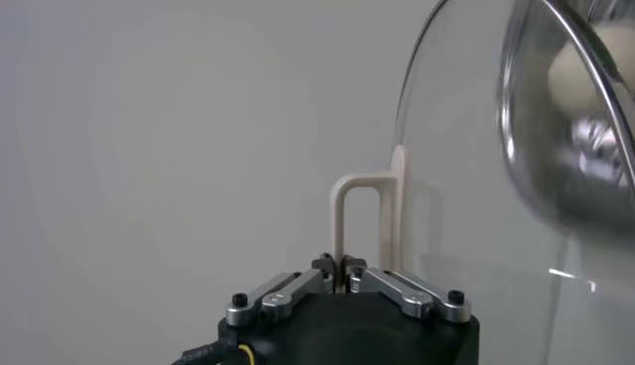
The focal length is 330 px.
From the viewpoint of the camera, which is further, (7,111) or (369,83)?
(7,111)

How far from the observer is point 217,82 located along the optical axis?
0.526 m

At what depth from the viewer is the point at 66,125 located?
1.834 feet

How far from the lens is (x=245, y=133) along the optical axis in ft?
1.735

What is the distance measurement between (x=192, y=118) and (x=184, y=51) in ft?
0.357

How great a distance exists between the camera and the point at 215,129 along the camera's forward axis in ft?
1.749

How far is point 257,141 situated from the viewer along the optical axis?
528 mm

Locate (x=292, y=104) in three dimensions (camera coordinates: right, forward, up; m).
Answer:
(-0.045, 0.518, 0.128)

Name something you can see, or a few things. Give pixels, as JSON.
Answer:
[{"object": "handle", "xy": [339, 212]}, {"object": "lid", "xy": [456, 198]}]

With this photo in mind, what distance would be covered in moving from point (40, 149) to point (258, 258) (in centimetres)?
43.5

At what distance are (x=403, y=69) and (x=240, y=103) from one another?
0.262m

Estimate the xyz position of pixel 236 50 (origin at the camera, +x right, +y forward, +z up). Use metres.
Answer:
(-0.134, 0.518, 0.216)

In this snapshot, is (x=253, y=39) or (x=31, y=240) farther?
(x=31, y=240)

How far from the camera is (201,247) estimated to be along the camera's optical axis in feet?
1.815

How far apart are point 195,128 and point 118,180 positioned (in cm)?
16.7

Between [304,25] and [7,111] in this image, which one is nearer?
[304,25]

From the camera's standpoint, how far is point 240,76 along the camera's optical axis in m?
0.521

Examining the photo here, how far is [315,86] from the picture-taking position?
1.683ft
